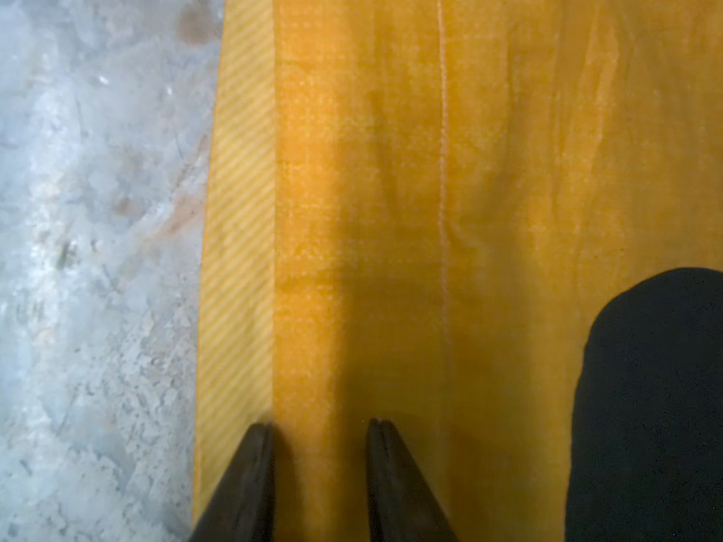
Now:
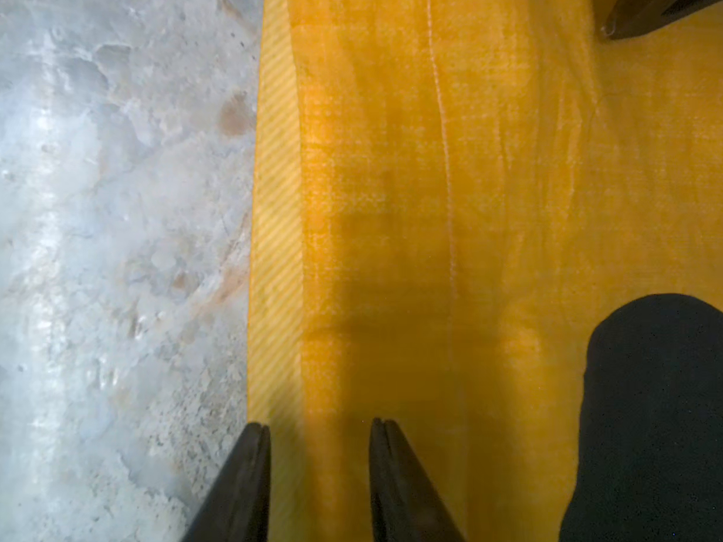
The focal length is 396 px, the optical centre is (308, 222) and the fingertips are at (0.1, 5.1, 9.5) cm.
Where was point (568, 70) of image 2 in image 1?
out of view
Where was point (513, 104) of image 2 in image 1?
[525, 25]
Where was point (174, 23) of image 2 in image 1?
out of view
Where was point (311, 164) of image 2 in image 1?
[286, 83]
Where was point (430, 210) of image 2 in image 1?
[422, 143]
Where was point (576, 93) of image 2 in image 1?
[613, 21]
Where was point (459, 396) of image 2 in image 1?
[445, 360]
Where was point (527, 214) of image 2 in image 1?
[535, 158]
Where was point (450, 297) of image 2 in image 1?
[439, 244]
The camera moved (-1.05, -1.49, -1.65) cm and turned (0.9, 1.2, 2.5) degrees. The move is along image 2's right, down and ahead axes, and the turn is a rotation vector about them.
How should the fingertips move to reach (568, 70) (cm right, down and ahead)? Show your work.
In image 1: out of view, so can't triangulate
Depth ~ 12.4 cm
Right of the camera ~ 8.2 cm
Down from the camera ~ -4.5 cm
From the fingertips = (right, down, depth) - fingertips = (8.2, -4.5, 12.4) - (0.1, 5.1, 9.5) = (8.1, -9.6, 2.9) cm
Would closing now pinch that exact spot? no
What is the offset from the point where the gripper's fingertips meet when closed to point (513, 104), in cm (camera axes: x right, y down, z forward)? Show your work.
In image 1: (525, 25)
Lens distortion: small
Corrected for the turn = (525, 25) rotated by (-0.9, -1.2, -2.5) degrees = (504, 26)
Disparity in y = 26 - 104 = -78 px
Pixels from centre = 26 - 222 = -196 px
Depth = (focal length * move down - pixels from centre * move ahead) / disparity = (396 * (-1.49) - (-196) * (-1.65)) / (-78) = (-590.04 - 323.4) / (-78) = -913.44 / (-78) = 11.7 cm
Right of the camera ~ 6.0 cm
Down from the camera ~ -3.3 cm
From the fingertips = (right, down, depth) - fingertips = (6.0, -3.3, 11.7) - (0.1, 5.1, 9.5) = (5.9, -8.4, 2.2) cm
Would closing now pinch that exact spot? no
